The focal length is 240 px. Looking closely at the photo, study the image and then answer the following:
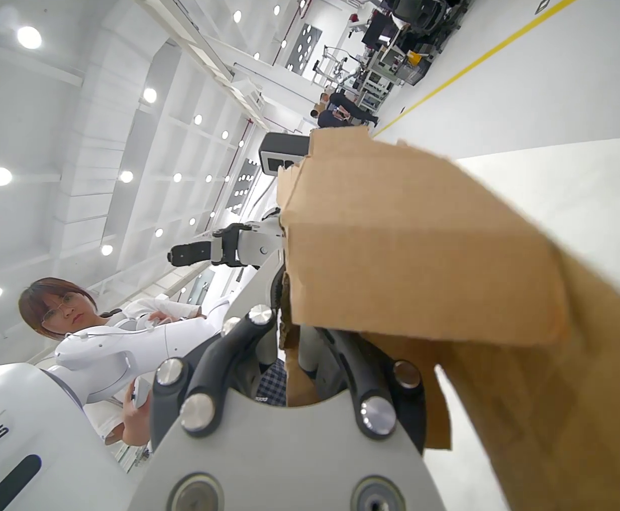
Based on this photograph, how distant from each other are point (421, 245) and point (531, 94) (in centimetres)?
164.2

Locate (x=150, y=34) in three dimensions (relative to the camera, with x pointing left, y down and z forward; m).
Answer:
(2.265, -3.140, 2.951)

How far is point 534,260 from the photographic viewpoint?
0.217 feet

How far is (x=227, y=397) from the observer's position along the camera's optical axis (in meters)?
0.062

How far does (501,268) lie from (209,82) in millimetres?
5761

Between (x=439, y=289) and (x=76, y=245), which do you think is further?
(x=76, y=245)

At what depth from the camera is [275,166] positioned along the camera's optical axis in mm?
236

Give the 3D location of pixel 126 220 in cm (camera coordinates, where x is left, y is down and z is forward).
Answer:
(330.1, -62.3, 403.3)

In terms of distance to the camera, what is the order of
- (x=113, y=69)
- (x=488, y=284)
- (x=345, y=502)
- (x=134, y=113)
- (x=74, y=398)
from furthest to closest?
(x=134, y=113)
(x=113, y=69)
(x=74, y=398)
(x=488, y=284)
(x=345, y=502)

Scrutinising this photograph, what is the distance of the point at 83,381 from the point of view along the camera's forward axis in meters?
0.389

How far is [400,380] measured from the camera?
0.067 m

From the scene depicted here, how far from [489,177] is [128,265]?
5807 millimetres

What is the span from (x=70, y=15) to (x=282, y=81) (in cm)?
281.0

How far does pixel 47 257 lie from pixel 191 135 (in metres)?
3.221

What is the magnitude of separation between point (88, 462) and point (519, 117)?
181.8 centimetres

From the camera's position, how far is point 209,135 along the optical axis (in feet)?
16.626

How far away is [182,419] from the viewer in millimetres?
53

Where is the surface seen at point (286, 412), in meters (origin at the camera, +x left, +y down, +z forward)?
(0.006, 0.039, 0.060)

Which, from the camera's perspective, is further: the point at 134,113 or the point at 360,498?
the point at 134,113

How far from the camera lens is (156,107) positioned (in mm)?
3667

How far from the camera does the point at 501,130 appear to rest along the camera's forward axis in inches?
46.16

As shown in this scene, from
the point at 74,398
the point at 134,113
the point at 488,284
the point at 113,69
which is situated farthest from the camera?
the point at 134,113

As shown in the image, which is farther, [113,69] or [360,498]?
[113,69]
